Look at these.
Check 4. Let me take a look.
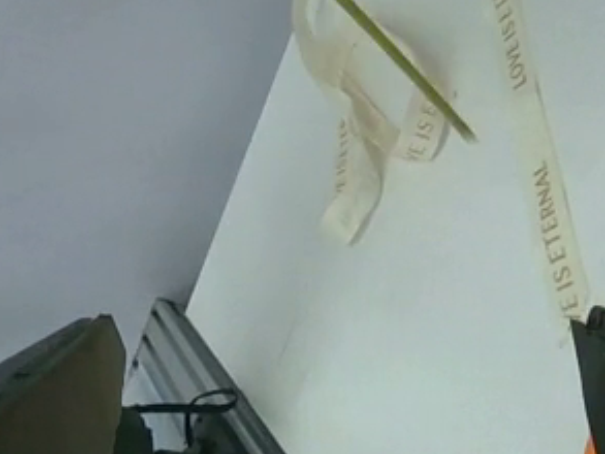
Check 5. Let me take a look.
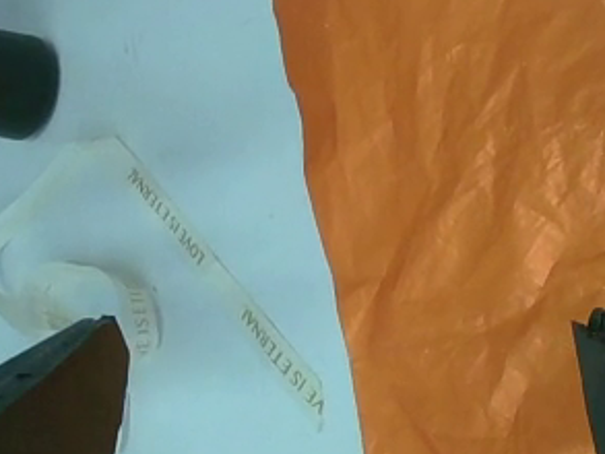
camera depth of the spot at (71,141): 0.72 m
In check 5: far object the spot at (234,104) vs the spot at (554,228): The spot at (234,104)
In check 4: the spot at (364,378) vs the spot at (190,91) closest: The spot at (364,378)
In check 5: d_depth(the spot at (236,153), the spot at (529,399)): 0.18 m
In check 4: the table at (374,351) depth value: 0.51 m
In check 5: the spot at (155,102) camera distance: 0.64 m
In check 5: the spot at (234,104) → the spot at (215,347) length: 0.17 m
